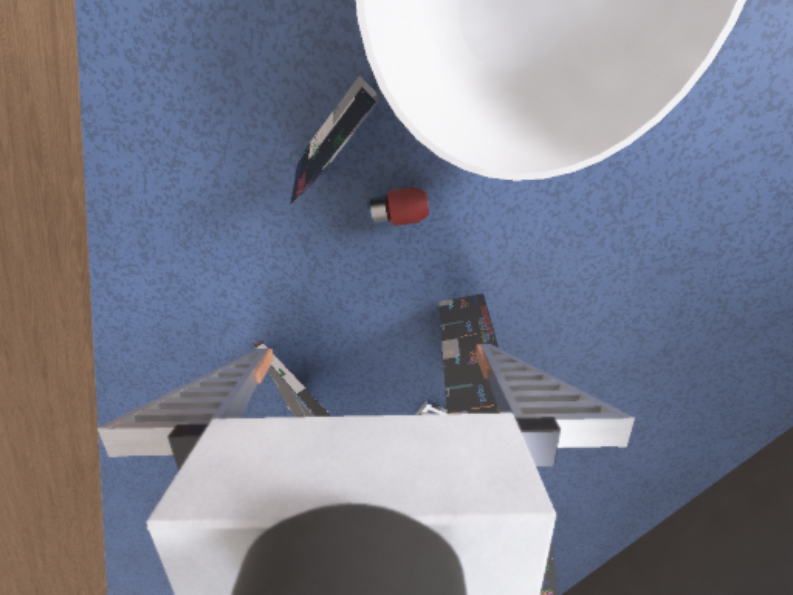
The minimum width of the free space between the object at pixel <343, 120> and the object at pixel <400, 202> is 3 cm.
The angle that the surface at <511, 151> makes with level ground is 67°.
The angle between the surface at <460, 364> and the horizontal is 90°.
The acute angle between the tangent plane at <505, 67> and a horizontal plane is 3°.
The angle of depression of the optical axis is 59°.
